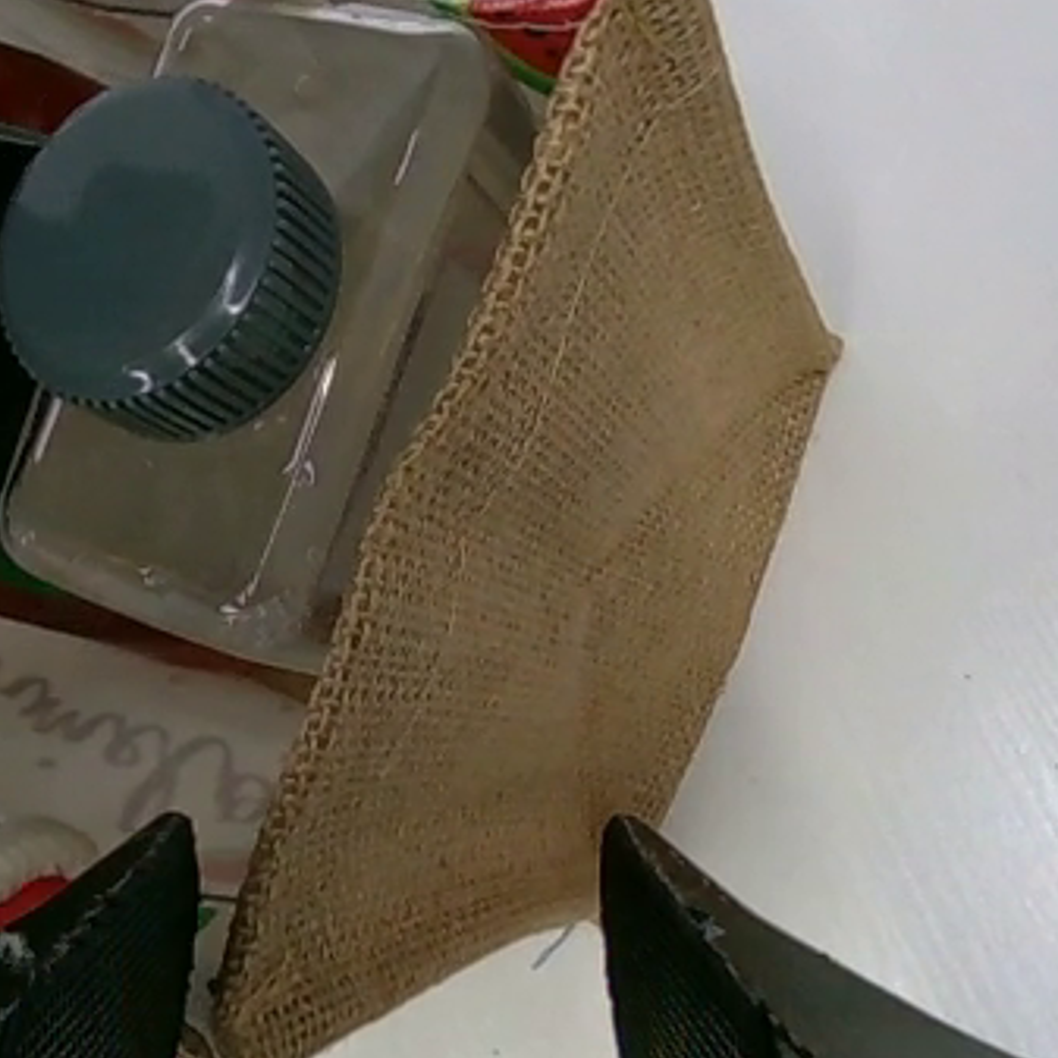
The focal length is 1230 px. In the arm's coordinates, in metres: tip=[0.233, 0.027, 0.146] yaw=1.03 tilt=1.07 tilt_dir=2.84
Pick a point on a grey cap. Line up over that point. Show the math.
Grey cap: pixel (167, 240)
Where the gripper would land: (393, 833)
Offset right in the image ≈ -0.004 m
Offset up in the image ≈ 0.056 m
Image right, in the arm's axes = (cos(yaw), sin(yaw)) = (cos(1.03), sin(1.03)) = (0.515, 0.857)
Image up, in the arm's axes = (-sin(yaw), cos(yaw)) = (-0.857, 0.515)
Move = offset right * image right + offset up * image up = -0.004 * (0.515, 0.857) + 0.056 * (-0.857, 0.515) = (-0.050, 0.025) m
Target = tip + move = (0.233, 0.027) + (-0.050, 0.025) = (0.183, 0.052) m
Length of the move = sqrt((-0.050)^2 + 0.025^2) = 0.056 m
Lined up before moving (within 0.02 m)? 0.056 >= 0.02, so no
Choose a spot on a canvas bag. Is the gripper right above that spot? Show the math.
Canvas bag: pixel (566, 547)
Where the gripper would land: (393, 833)
Offset right in the image ≈ 0.013 m
Offset up in the image ≈ 0.042 m
Image right, in the arm's axes = (cos(yaw), sin(yaw)) = (cos(1.03), sin(1.03)) = (0.515, 0.857)
Image up, in the arm's axes = (-sin(yaw), cos(yaw)) = (-0.857, 0.515)
Move = offset right * image right + offset up * image up = 0.013 * (0.515, 0.857) + 0.042 * (-0.857, 0.515) = (-0.029, 0.033) m
Target = tip + move = (0.233, 0.027) + (-0.029, 0.033) = (0.204, 0.060) m
Length of the move = sqrt((-0.029)^2 + 0.033^2) = 0.044 m
Lined up (within 0.02 m)? 0.044 >= 0.02, so no
